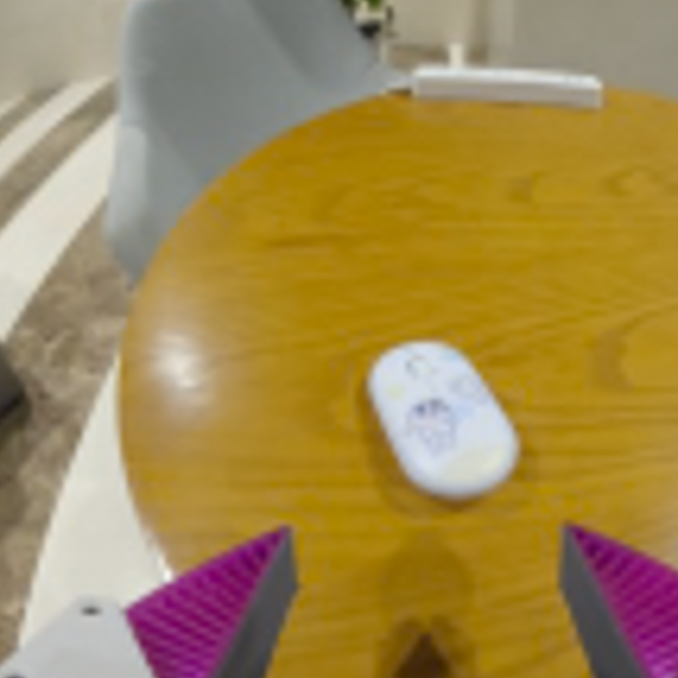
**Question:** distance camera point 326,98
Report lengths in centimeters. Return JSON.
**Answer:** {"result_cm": 114.7}

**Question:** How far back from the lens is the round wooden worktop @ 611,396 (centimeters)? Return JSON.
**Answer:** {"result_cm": 29.4}

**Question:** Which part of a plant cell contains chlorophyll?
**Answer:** The chloroplasts

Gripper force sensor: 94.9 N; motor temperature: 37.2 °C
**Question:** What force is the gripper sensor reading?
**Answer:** 94.9 N

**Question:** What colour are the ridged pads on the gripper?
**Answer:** The ridged pads are magenta-purple.

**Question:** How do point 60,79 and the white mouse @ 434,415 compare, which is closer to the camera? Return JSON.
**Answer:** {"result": "white mouse @ 434,415"}

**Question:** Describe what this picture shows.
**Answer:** A white computer mouse with small drawings on it sits on a round wooden table, with a grey chair behind and the gripper's two jaws at the bottom.

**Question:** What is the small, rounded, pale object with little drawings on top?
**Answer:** It looks like a computer mouse.

